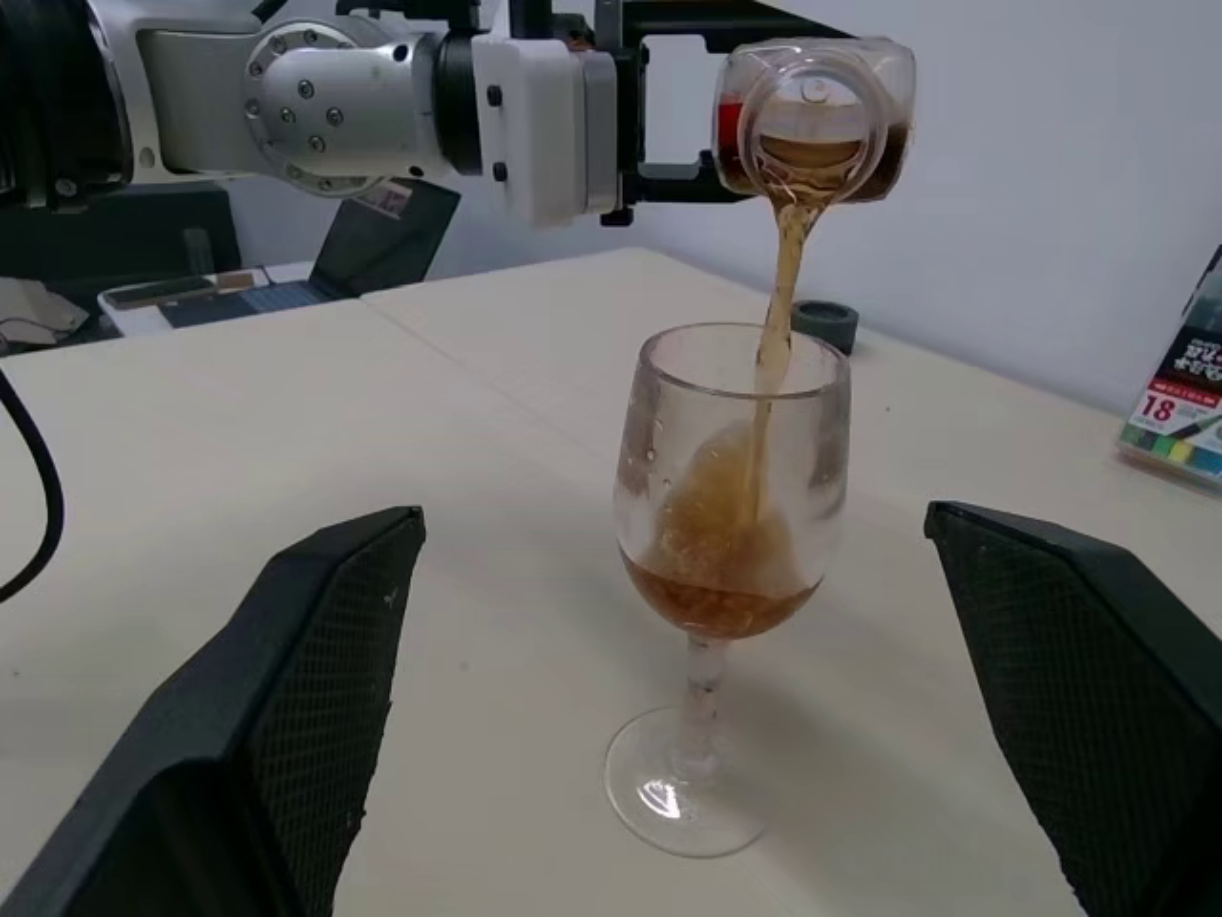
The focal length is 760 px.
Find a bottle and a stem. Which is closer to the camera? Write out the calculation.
Bottle: at (837, 113), depth ~ 20.2 cm
Stem: at (694, 759), depth ~ 30.1 cm
Depths: 20.2 < 30.1
Closer to the camera: bottle
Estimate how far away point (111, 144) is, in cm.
25.2
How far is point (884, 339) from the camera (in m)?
0.735
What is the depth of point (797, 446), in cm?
21.6
